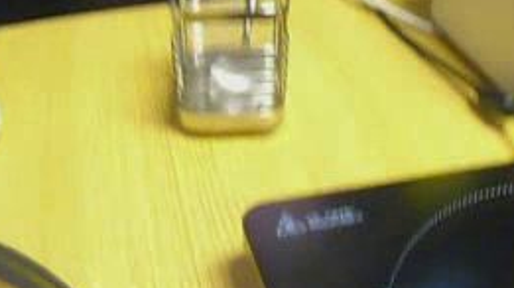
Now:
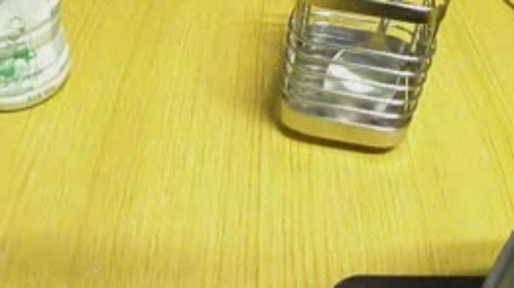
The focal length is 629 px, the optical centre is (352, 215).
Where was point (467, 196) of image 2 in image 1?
[345, 153]
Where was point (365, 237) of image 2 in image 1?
[270, 199]
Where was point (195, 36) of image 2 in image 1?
[99, 76]
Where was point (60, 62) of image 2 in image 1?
out of view
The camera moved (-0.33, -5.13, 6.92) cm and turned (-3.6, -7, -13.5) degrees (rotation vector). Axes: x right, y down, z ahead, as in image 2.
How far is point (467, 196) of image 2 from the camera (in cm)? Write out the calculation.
Match in image 1: (345, 153)
Lens distortion: too large to triangulate
Depth by eye: about 33.1 cm
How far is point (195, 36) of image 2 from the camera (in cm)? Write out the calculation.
Match in image 1: (99, 76)
Lens distortion: too large to triangulate
Depth by eye: about 39.5 cm
